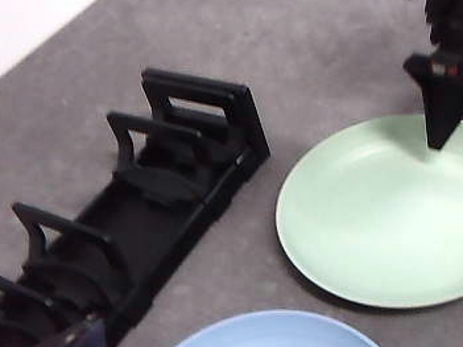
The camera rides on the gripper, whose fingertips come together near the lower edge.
can u tell if the green plate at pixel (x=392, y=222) is left or right of gripper right
With 0.2 meters more along my pointing direction, would I still be short of the green plate? True or false? True
